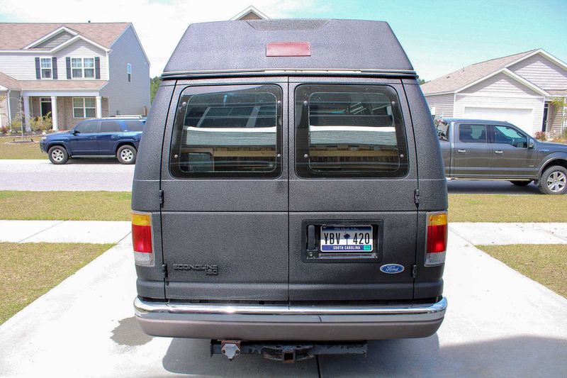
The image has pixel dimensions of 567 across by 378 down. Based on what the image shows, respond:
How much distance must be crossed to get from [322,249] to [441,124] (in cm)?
976

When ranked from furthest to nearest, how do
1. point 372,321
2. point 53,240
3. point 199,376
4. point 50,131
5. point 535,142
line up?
point 50,131, point 535,142, point 53,240, point 199,376, point 372,321

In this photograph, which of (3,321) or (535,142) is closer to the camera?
(3,321)

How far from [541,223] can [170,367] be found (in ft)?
22.7

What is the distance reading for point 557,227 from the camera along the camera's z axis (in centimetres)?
777

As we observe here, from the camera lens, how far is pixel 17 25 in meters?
35.2

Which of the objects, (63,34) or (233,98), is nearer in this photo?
(233,98)

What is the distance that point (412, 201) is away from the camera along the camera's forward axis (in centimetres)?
302

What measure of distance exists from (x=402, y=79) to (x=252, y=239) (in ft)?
4.69

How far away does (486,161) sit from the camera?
11.2 metres

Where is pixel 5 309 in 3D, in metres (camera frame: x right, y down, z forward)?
(-2.64, 1.14, 4.51)

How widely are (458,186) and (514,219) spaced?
4.32m

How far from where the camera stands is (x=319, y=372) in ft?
11.7

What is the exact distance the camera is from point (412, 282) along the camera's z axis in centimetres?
308

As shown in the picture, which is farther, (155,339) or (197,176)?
(155,339)

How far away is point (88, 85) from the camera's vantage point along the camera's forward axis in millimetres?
31469

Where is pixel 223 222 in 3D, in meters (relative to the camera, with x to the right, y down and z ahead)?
(-0.38, 0.21, 3.04)

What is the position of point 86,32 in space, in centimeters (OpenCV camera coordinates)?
(-1390, -1098, 3344)

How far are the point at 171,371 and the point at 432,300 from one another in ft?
6.48

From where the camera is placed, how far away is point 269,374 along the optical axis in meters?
3.53

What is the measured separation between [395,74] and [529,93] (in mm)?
28196

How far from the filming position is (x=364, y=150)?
310 centimetres

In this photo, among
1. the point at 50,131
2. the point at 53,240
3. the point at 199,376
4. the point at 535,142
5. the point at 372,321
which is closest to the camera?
the point at 372,321
